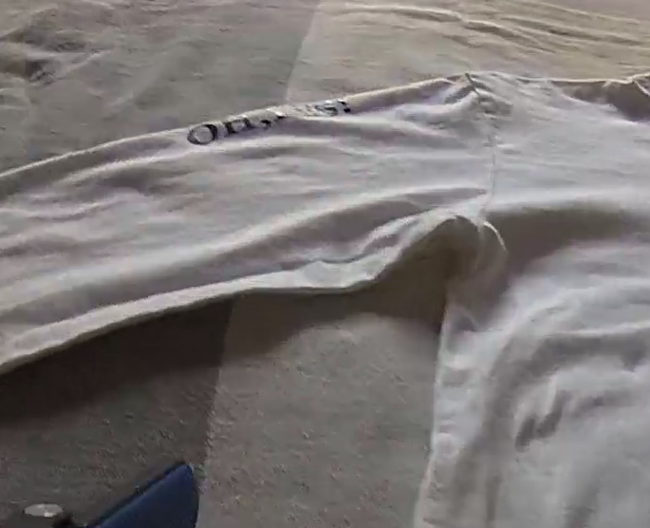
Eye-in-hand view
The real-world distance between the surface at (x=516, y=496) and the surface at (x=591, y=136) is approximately 0.248 metres.
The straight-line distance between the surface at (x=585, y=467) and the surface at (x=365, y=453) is 0.075 metres.
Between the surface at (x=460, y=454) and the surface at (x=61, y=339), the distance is 0.148 metres.
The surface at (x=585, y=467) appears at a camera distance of 0.221 metres.
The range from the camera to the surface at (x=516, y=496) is 0.212 metres.
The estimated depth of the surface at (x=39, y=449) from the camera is 0.222 metres.
